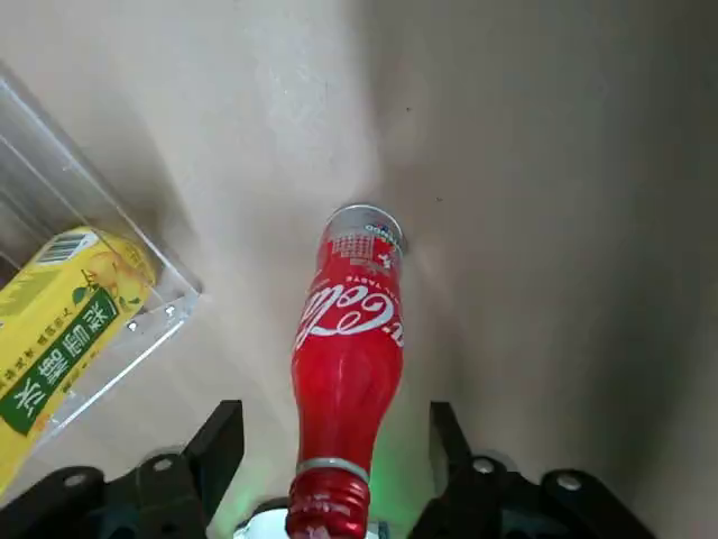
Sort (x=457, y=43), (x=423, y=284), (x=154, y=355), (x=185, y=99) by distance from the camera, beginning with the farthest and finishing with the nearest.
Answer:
(x=154, y=355) → (x=423, y=284) → (x=185, y=99) → (x=457, y=43)

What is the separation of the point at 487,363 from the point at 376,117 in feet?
0.70

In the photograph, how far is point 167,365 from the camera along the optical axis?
388 mm

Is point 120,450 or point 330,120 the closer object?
point 330,120

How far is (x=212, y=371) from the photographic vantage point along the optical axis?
387mm

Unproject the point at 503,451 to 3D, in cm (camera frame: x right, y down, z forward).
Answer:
(13.9, 17.3, 42.4)

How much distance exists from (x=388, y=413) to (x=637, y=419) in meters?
0.22

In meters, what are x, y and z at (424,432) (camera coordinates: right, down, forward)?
(0.061, 0.150, 0.416)

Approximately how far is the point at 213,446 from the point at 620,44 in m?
0.25

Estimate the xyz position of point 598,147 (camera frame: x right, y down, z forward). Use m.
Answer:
(0.133, -0.072, 0.242)

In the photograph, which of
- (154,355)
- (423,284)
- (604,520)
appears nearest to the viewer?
(604,520)

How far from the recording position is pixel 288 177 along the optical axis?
0.27m

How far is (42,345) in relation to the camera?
0.737 ft

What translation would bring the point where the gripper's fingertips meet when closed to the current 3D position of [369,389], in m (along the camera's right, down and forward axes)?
(0.012, -0.004, 0.022)

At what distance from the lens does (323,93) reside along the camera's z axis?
0.24 meters

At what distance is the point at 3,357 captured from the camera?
20.7cm

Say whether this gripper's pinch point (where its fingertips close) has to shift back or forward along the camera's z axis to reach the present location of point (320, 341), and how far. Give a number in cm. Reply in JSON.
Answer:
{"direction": "forward", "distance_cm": 3.2}

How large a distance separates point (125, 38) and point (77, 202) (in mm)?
120

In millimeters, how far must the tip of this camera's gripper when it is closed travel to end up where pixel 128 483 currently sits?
72

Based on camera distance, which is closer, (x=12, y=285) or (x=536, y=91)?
(x=536, y=91)

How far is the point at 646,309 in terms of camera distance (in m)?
0.31

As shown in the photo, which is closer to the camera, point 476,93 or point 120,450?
point 476,93

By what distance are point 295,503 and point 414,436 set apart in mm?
295

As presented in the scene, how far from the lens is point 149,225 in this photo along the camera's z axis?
0.30 m

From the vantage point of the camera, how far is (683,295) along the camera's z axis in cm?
29.7

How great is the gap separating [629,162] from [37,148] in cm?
35.8

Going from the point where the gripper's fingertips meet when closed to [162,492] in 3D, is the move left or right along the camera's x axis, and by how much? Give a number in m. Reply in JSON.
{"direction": "left", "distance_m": 0.034}
